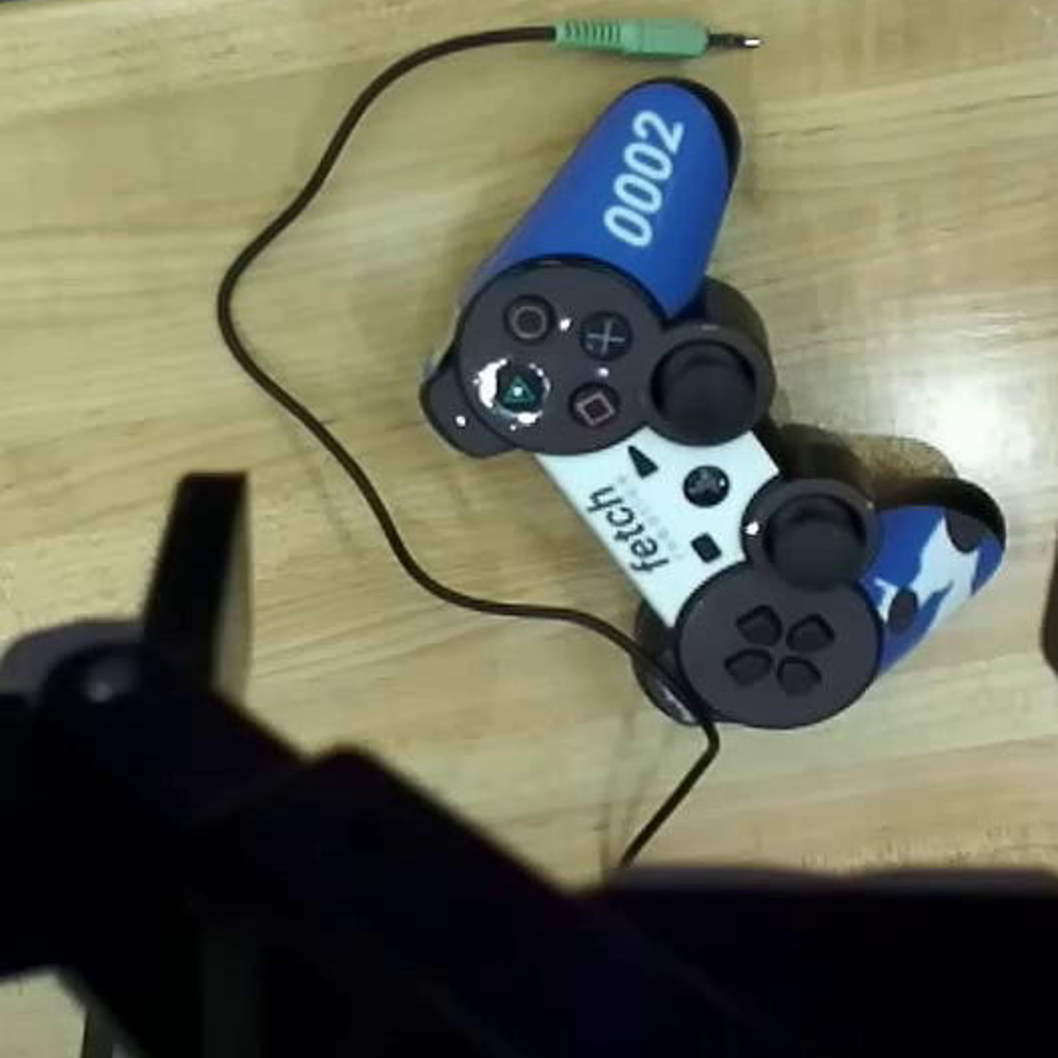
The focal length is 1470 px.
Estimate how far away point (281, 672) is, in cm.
39.2
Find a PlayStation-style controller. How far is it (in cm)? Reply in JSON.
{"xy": [602, 373], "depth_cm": 32.2}
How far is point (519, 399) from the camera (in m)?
0.33
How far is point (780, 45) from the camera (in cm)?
34.7
